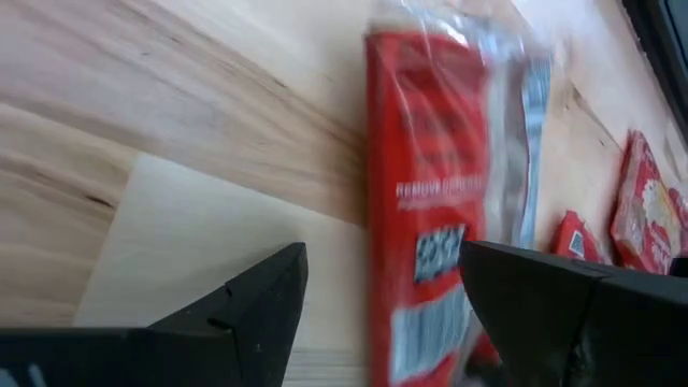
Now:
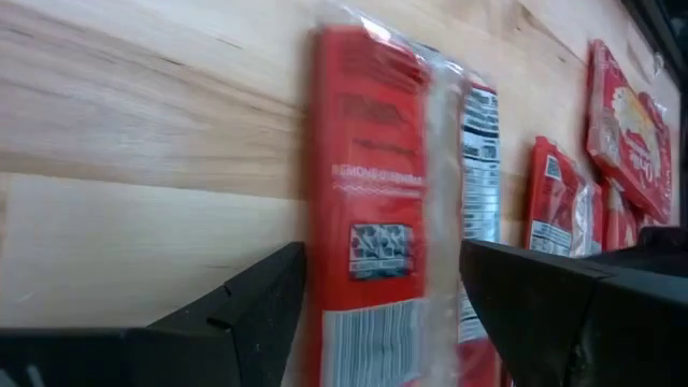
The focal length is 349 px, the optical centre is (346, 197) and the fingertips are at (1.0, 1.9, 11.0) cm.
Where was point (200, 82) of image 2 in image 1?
[295, 104]
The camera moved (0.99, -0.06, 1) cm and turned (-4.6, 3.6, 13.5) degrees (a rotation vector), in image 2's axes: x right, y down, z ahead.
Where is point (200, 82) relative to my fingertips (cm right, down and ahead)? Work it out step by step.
In image 1: (295, 104)
Lens distortion: small
Without the rotation = (295, 104) rotated by (4.6, -3.6, -13.5) degrees = (247, 90)
Shift in x = 247 − 200 = 47 px
Pixels from centre = 247 − 346 = -99 px
Depth = (focal length × move right − pixels from centre × move ahead) / shift = (349 × 0.99 − (-99) × 1) / 47 = (345.51 − (-99)) / 47 = 444.51 / 47 = 9.5 cm
Right of the camera = (x − centre x) × depth / focal length = (200 − 346) × 9.5 / 349 = -4.0 cm
Down from the camera = (y − centre y) × depth / focal length = (82 − 197) × 9.5 / 349 = -3.1 cm
From the fingertips = (right, down, depth) − fingertips = (-4.0, -3.1, 9.5) − (1.0, 1.9, 11.0) = (-5.0, -5.0, -1.5) cm
Between the fingers? no
